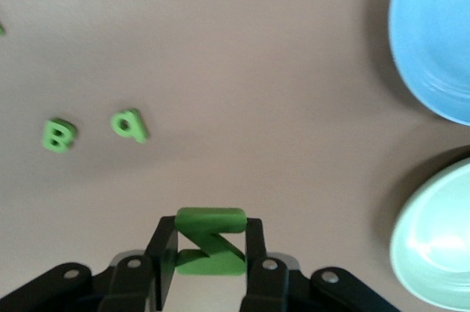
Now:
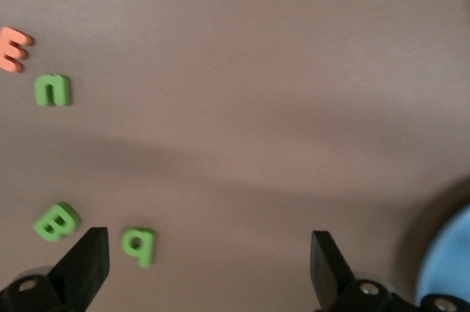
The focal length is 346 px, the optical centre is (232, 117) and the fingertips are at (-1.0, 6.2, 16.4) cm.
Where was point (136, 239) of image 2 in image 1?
[123, 121]
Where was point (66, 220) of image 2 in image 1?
[62, 131]
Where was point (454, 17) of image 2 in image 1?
out of view
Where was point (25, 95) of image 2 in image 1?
out of view
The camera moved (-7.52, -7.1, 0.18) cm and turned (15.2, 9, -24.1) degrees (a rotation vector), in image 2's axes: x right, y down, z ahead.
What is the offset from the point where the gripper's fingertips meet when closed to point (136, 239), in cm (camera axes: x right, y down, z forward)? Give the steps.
Match in image 1: (123, 121)
Lens distortion: small
Corrected for the turn = (123, 121) rotated by (-15.2, -9, 24.1) degrees = (47, 154)
Disparity in x = 47 − 136 = -89 px
Pixels from centre = 47 − 232 = -185 px
Depth = (focal length × move right − pixels from centre × move ahead) / disparity = (346 × (-7.52) − (-185) × 0.18) / (-89) = (-2601.92 − (-33.3)) / (-89) = -2568.62 / (-89) = 28.9 cm
Right of the camera = (x − centre x) × depth / focal length = (136 − 232) × 28.9 / 346 = -8.0 cm
Down from the camera = (y − centre y) × depth / focal length = (239 − 117) × 28.9 / 346 = 10.2 cm
From the fingertips = (right, down, depth) − fingertips = (-8.0, 10.2, 28.9) − (-1.0, 6.2, 16.4) = (-7.0, 4.0, 12.5) cm
If I closed now, would that point be between the fingertips? no
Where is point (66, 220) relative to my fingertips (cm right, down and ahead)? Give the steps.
Match in image 1: (62, 131)
Lens distortion: small
Corrected for the turn = (62, 131) rotated by (-15.2, -9, 24.1) degrees = (-24, 136)
Disparity in x = -24 − 66 = -90 px
Pixels from centre = -24 − 232 = -256 px
Depth = (focal length × move right − pixels from centre × move ahead) / disparity = (346 × (-7.52) − (-256) × 0.18) / (-90) = (-2601.92 − (-46.08)) / (-90) = -2555.84 / (-90) = 28.4 cm
Right of the camera = (x − centre x) × depth / focal length = (66 − 232) × 28.4 / 346 = -13.6 cm
Down from the camera = (y − centre y) × depth / focal length = (220 − 117) × 28.4 / 346 = 8.5 cm
From the fingertips = (right, down, depth) − fingertips = (-13.6, 8.5, 28.4) − (-1.0, 6.2, 16.4) = (-12.6, 2.3, 12.0) cm
If I closed now, would that point be between the fingertips? no
